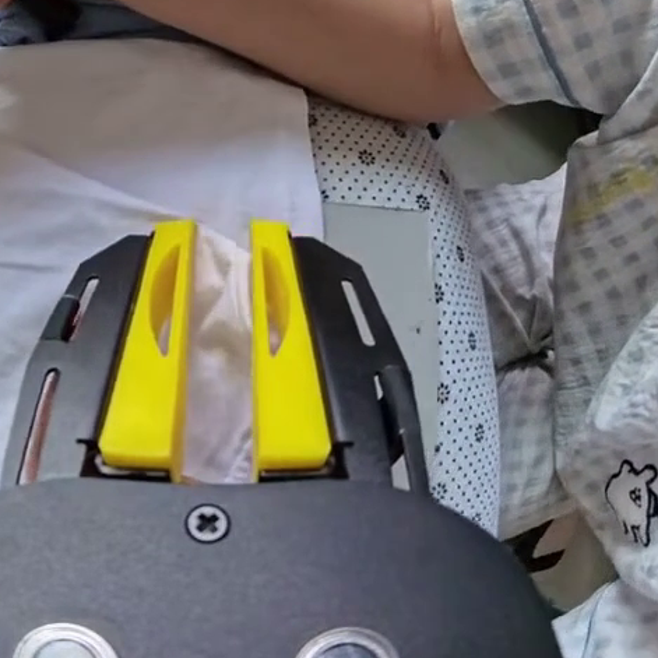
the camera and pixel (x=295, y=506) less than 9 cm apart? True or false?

true

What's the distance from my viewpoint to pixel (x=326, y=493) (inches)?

Roughly 2.4 in from the viewpoint.

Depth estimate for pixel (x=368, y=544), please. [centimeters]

Approximately 5.7 cm.

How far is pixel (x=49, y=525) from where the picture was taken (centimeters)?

It's 4.5 cm away.

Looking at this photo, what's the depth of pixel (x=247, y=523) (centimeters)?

Its depth is about 5.5 cm.

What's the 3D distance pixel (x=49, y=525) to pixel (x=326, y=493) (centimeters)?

Around 4.1 cm, point to point.

